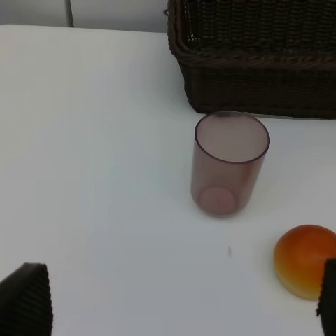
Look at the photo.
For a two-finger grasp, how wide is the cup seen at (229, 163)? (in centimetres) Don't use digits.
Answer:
Seven centimetres.
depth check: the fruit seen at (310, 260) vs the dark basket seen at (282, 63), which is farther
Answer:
The dark basket.
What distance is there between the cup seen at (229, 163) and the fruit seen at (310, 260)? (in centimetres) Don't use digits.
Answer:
Eleven centimetres.
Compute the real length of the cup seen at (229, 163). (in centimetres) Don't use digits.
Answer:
Eleven centimetres.
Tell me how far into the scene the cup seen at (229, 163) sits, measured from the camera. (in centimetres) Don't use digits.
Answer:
Thirty-eight centimetres.
